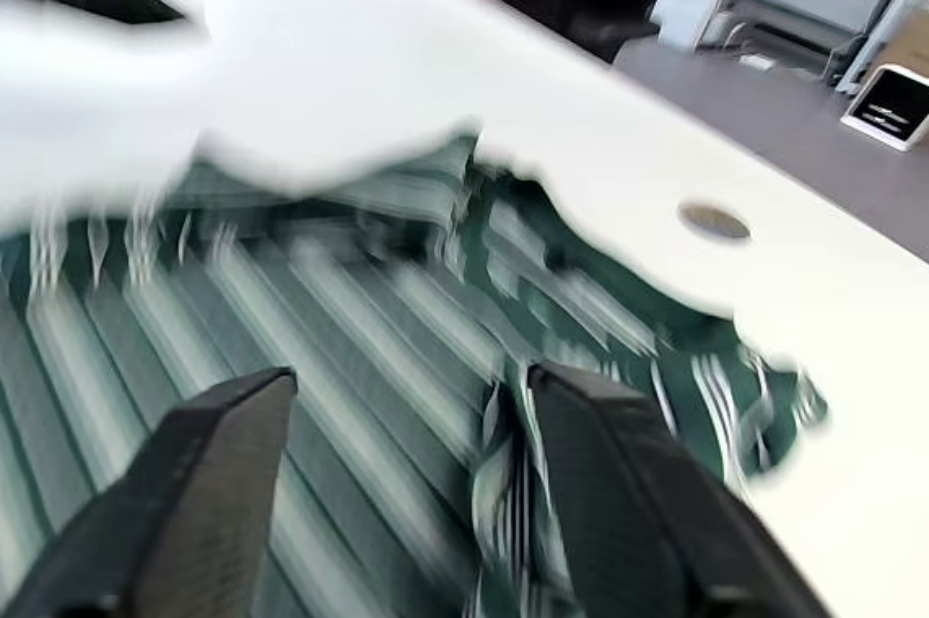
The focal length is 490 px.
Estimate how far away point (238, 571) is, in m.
0.07
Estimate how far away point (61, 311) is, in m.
0.22
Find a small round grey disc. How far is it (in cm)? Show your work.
Pixel: (719, 225)
Edge pixels: (679, 210), (748, 233)
Span in pixels = √((748 − 679)² + (233 − 210)²) = 73 px
Physical span ≈ 4.8 cm
Depth = focal length × physical span ÷ span in pixels = 490 × 4.8 ÷ 73 = 32.2 cm
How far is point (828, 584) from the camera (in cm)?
18.5
